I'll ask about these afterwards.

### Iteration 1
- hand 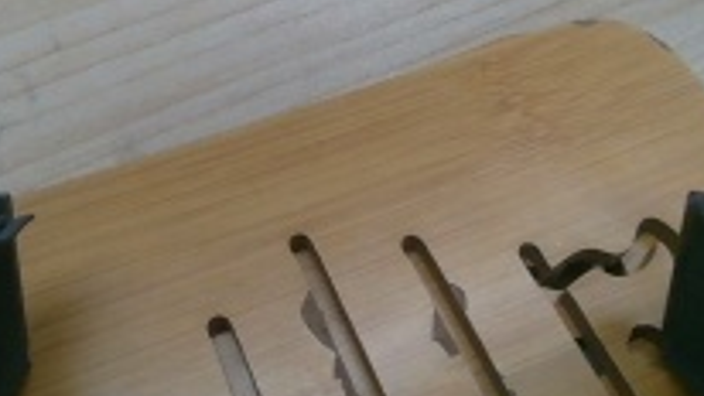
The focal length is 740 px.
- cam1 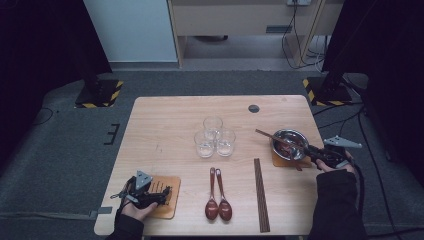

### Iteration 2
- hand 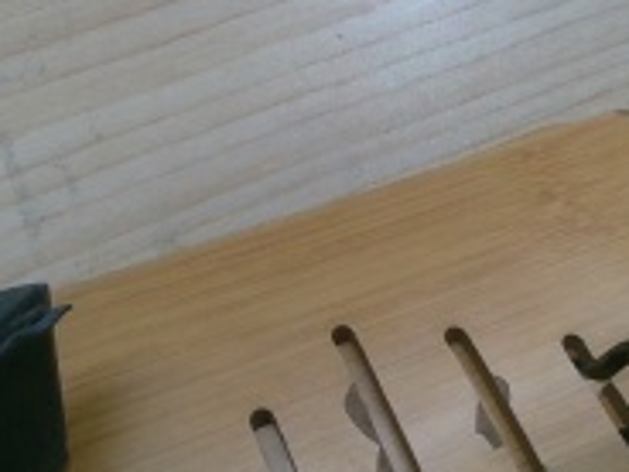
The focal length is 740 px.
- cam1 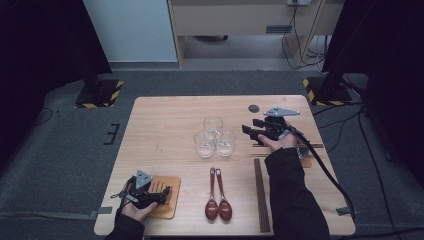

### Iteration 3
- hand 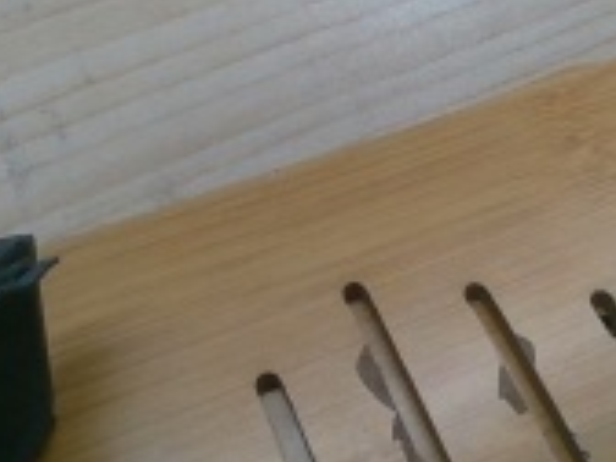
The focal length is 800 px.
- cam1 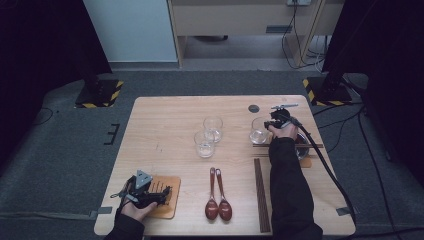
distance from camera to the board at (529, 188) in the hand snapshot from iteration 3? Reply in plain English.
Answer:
The distance between the lens and the board at (529, 188) in the hand snapshot from iteration 3 is 117 mm.
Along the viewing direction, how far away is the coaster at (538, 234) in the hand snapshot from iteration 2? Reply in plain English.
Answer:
The coaster at (538, 234) in the hand snapshot from iteration 2 lies at roughly 119 mm from the camera.
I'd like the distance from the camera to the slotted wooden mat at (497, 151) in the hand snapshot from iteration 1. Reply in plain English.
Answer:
Along the camera's viewing axis, the slotted wooden mat at (497, 151) in the hand snapshot from iteration 1 is 121 mm out.
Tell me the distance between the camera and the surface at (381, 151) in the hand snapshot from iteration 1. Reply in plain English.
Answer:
The scene depth at the surface at (381, 151) in the hand snapshot from iteration 1 is 119 mm.
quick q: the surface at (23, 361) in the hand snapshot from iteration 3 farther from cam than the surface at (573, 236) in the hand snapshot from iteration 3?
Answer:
Nope.
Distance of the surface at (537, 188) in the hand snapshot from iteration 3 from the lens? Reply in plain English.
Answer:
The distance between the camera and the surface at (537, 188) in the hand snapshot from iteration 3 comes out to 117 mm.
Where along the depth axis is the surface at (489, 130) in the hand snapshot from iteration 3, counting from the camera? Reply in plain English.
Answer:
The surface at (489, 130) in the hand snapshot from iteration 3 has a depth from the camera of 123 mm.
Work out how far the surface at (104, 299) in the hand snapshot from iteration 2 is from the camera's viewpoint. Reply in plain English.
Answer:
Seen from the camera, the surface at (104, 299) in the hand snapshot from iteration 2 lies at a depth of 112 mm.
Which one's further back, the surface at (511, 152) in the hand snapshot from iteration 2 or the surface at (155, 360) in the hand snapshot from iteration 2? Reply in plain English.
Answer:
Of the surface at (511, 152) in the hand snapshot from iteration 2 and the surface at (155, 360) in the hand snapshot from iteration 2, the camera is farther from the surface at (511, 152) in the hand snapshot from iteration 2.
